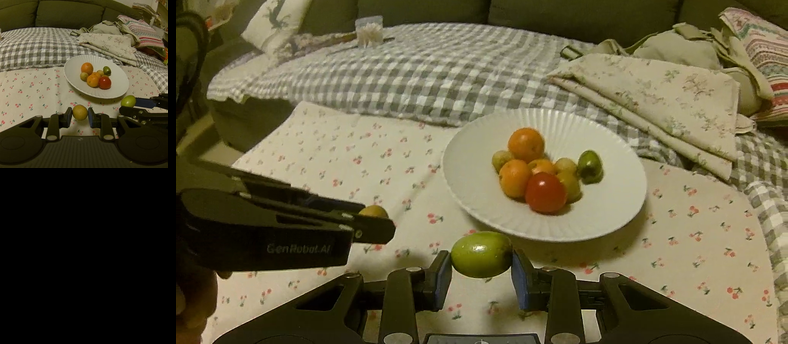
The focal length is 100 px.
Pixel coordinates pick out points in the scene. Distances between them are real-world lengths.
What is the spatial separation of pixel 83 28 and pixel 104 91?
539 mm

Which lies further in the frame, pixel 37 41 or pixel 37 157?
pixel 37 41

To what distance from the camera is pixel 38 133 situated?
7.3 cm

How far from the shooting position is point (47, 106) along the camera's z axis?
219 millimetres

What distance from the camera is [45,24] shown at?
24.85 inches

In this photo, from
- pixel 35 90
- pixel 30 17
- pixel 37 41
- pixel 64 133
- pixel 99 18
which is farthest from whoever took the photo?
pixel 99 18

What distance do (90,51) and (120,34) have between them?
0.36m

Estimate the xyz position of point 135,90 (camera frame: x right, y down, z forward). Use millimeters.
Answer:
(196, 23, 324)

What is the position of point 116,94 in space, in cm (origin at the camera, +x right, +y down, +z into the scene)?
(8.7, 2.8, 24.4)

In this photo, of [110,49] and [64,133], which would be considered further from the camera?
[110,49]

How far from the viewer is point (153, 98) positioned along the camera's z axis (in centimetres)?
14.4

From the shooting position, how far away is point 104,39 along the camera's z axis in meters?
0.51

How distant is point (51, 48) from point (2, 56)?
0.664 ft

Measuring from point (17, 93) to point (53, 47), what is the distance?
22.0 cm

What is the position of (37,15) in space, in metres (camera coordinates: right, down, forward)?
(-0.377, -0.580, 0.590)

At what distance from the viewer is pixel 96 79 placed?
0.27 metres

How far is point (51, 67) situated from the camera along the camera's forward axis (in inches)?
12.83

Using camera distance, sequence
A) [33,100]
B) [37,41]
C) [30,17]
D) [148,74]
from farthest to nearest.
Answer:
[30,17], [148,74], [37,41], [33,100]

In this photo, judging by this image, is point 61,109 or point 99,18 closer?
point 61,109

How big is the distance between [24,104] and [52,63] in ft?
0.58

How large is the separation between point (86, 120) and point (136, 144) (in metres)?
0.17

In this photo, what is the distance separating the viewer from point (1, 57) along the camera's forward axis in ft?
0.85

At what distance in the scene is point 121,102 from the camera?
0.17 metres
